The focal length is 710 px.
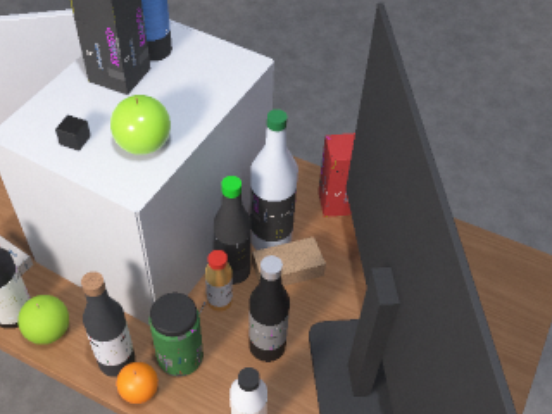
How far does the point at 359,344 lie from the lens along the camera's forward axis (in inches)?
39.98

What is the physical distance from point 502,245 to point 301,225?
0.365 meters

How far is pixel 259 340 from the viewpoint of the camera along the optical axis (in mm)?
1081

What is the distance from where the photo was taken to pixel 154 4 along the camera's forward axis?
1.036 metres

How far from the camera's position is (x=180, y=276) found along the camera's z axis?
1.138 m

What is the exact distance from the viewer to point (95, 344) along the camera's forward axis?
102.3 cm

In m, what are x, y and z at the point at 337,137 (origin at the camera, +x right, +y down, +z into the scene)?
(0.105, -0.121, 1.240)

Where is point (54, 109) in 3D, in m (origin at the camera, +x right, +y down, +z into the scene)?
(-0.328, -0.144, 1.037)

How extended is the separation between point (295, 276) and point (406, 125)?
46.2cm

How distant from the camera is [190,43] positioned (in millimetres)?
1143

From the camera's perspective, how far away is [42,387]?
199.6 centimetres

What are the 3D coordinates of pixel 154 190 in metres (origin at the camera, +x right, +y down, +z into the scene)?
(-0.164, -0.022, 0.944)

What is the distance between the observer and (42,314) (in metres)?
1.086

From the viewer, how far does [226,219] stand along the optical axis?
1.100m
